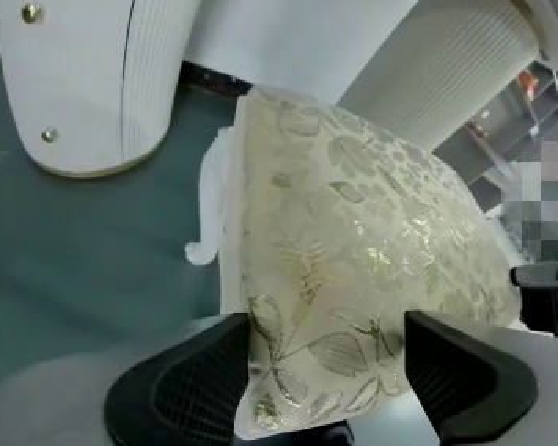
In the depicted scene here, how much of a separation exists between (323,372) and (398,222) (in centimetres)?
8.5

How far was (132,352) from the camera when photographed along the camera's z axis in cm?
5.5

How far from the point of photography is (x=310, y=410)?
77mm

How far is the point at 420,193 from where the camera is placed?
135 mm

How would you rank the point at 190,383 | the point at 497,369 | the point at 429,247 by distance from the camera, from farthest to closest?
the point at 429,247 > the point at 190,383 > the point at 497,369

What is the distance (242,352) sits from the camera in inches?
3.21

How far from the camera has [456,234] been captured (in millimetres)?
132

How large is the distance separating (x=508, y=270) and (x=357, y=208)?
257 millimetres

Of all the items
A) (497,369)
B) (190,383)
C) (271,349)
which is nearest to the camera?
(497,369)

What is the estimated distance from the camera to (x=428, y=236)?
12.3 cm

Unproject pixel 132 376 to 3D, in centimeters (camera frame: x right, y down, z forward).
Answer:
(-3.3, 3.4, 4.6)

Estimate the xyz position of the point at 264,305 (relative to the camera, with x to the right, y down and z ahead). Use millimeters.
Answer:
(-6, 31, 88)

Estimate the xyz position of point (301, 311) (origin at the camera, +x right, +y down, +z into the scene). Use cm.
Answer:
(0.8, 3.5, 9.1)

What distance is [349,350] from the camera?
8.9cm

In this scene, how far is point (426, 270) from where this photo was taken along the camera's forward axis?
0.372 ft

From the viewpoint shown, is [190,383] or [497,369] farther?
[190,383]

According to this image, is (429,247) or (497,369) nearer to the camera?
(497,369)

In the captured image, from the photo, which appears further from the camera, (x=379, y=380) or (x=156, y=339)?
(x=379, y=380)

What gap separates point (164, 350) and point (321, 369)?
57 millimetres

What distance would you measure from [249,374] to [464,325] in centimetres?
7.6

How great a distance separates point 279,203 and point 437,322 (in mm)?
79

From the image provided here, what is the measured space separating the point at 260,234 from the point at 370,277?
0.05 metres

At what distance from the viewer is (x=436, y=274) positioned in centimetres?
11.5
